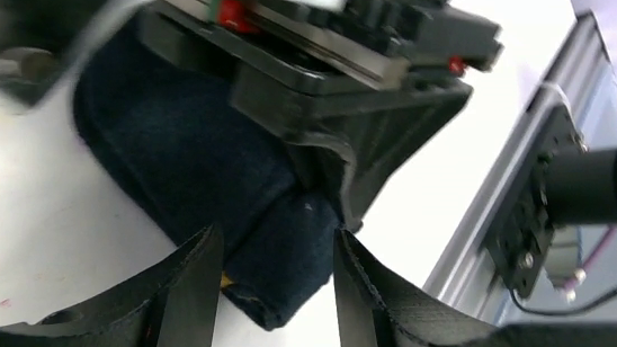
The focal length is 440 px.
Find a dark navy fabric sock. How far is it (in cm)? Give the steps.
Location: (191, 159)
Edge pixels: (95, 54), (320, 285)
Size in pixels = √((320 - 95)² + (285 - 54)²) = 322 px
Actual size ≈ 12.6 cm
Distance = focal length · actual size / size in pixels = 440 · 12.6 / 322 = 17.2 cm
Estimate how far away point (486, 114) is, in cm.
35.1
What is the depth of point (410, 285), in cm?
9.4
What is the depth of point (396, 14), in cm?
8.9
